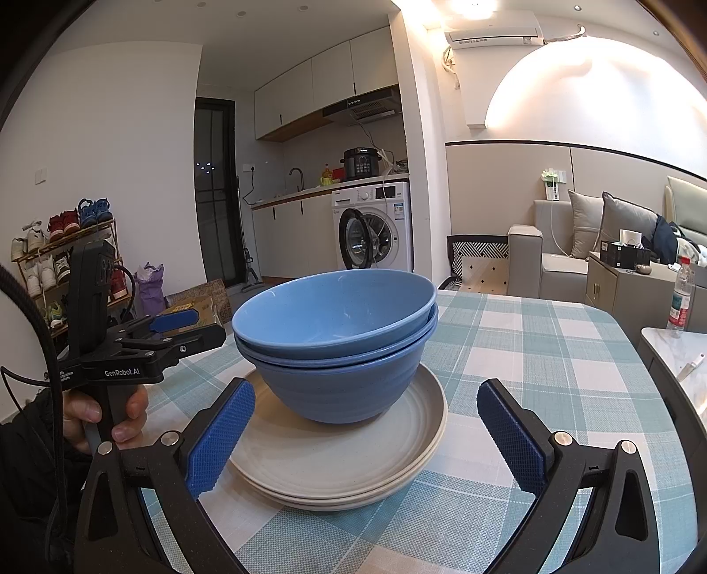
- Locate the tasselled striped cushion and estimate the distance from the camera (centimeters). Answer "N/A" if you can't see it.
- N/A
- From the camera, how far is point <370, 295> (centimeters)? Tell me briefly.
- Judging by eye, point <370, 295> is 28.4 centimeters from the camera.
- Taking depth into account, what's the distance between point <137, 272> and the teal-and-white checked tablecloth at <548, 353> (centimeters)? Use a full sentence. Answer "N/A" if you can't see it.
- The real-world distance between point <137, 272> and the teal-and-white checked tablecloth at <548, 353> is approximately 172.7 centimeters.
